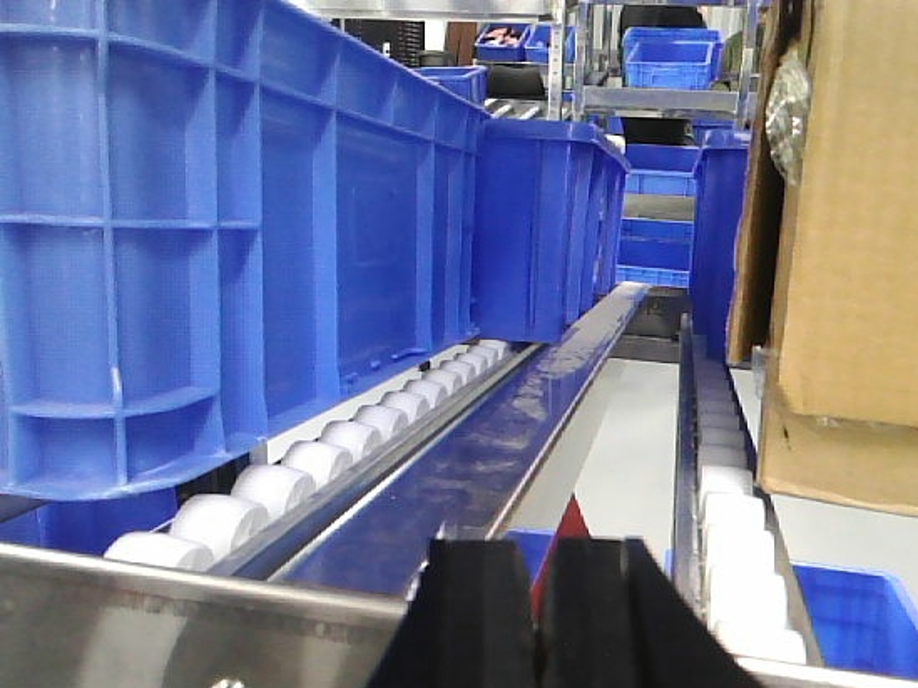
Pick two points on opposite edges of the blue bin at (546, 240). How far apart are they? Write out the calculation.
Actual size ≈ 16.2 cm
Edges: (538, 340), (556, 123)
Apparent size = √((556 - 538)² + (340 - 123)²) = 218 px
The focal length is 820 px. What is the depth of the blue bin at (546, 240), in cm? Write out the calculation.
Depth = focal length × actual size / apparent size = 820 × 16.2 / 218 = 60.9 cm
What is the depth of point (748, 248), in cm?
35.8
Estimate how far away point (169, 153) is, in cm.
26.1
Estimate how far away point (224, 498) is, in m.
0.288
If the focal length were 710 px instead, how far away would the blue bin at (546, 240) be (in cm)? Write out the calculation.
Depth = focal length × actual size / apparent size = 710 × 16.2 / 218 = 52.8 cm
